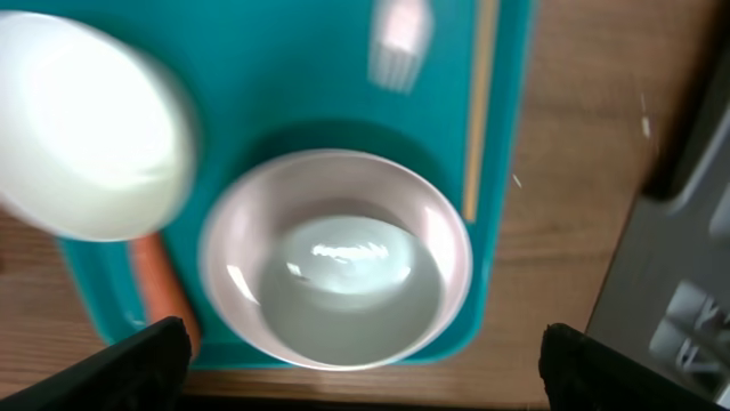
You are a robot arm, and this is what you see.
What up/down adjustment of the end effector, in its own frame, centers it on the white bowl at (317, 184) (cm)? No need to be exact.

Shift 2 cm down.

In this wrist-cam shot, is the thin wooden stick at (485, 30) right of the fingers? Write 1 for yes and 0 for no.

1

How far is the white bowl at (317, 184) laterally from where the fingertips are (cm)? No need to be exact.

It comes to 3 cm left.

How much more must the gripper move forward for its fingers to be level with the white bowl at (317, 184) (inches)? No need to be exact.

6 in ahead.

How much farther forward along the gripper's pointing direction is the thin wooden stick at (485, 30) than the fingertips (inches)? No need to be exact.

Still 6 in.

